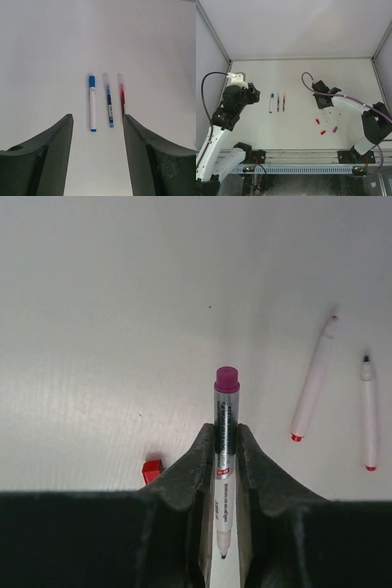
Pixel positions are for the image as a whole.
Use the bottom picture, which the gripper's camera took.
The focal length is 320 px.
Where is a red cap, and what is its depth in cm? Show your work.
Position in the image: (152, 469)
Edge pixels: (142, 474), (163, 467)
Size in pixels = sqrt((163 - 142)^2 + (474 - 467)^2) = 22 px
Physical size: about 1.5 cm
Depth = focal length * physical size / size in pixels = 320 * 1.5 / 22 = 21.8 cm
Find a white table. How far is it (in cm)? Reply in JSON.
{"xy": [65, 318], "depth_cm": 18.0}
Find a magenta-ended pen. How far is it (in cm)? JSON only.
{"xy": [226, 410], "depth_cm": 13.4}
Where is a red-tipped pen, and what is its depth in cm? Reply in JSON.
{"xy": [314, 380], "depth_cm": 20.4}
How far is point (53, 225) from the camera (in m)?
0.162
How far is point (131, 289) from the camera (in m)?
0.177
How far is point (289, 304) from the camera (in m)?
0.187
